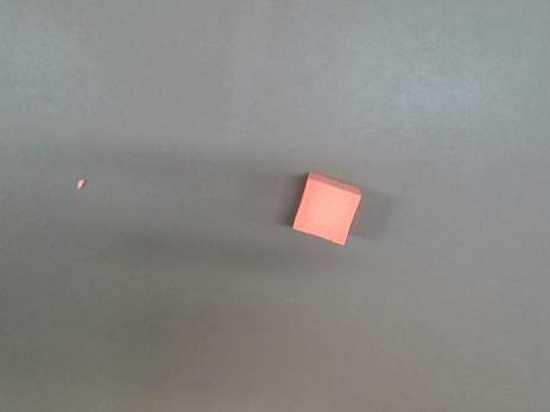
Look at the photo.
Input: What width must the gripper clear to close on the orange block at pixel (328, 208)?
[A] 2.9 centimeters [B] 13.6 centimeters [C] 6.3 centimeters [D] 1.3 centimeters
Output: [C]
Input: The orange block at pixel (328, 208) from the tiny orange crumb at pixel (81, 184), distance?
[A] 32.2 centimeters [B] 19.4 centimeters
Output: [A]
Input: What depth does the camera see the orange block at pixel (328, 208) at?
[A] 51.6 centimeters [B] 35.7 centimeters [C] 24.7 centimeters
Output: [A]
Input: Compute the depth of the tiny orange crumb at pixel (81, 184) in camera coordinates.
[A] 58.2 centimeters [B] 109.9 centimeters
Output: [A]
